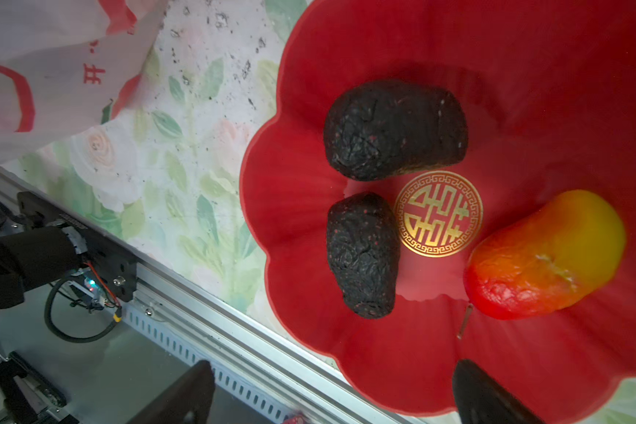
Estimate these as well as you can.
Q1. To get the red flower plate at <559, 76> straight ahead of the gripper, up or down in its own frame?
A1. Up

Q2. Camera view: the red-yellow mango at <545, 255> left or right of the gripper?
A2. Right

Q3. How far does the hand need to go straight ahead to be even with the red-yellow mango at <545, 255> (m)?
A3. 0.046 m

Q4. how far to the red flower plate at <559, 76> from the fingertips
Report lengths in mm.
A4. 166 mm

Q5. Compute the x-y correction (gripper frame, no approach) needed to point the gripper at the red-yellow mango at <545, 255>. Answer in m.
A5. 0.107 m to the right, 0.020 m up

